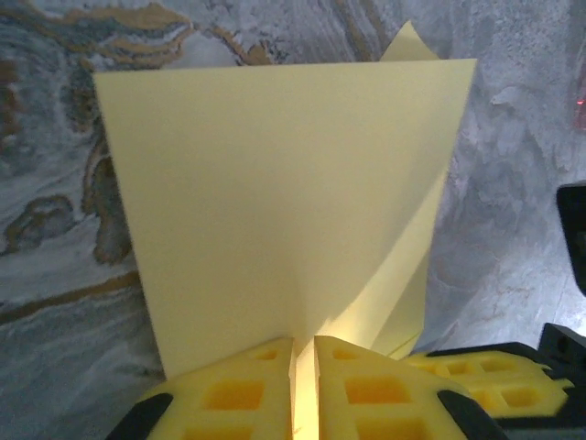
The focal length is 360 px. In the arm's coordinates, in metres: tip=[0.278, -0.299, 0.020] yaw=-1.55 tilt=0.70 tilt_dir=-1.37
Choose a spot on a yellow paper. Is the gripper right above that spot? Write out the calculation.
Yellow paper: at (281, 185)
Spot straight below the gripper: (289, 345)
Gap right in the image ≈ -0.002 m
Gap up in the image ≈ 0.045 m
Image right, in the arm's axes = (cos(yaw), sin(yaw)) = (cos(-1.55), sin(-1.55)) = (0.021, -1.000)
Image up, in the arm's axes = (-sin(yaw), cos(yaw)) = (1.000, 0.021)
Move = gap right × image right + gap up × image up = -0.002 × (0.021, -1.000) + 0.045 × (1.000, 0.021) = (0.045, 0.003) m
Target = tip + move = (0.278, -0.299) + (0.045, 0.003) = (0.323, -0.296) m
Length of the move = √(0.045² + 0.003²) = 0.045 m
Lined up (within 0.02 m)? 0.045 ≥ 0.02, so no
